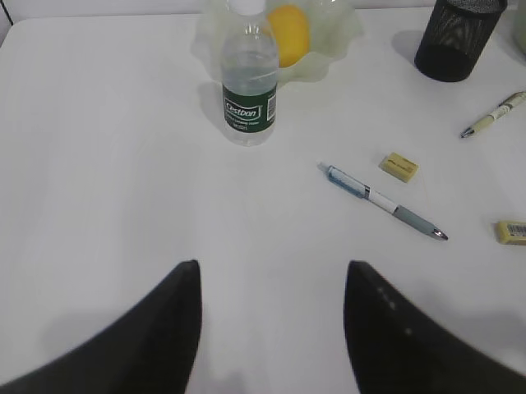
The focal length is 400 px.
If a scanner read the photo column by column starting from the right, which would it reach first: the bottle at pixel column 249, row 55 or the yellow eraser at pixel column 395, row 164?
the yellow eraser

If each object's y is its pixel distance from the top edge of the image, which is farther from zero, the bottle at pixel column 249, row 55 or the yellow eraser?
the yellow eraser

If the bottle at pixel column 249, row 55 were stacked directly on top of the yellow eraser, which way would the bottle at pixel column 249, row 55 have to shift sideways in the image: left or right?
right

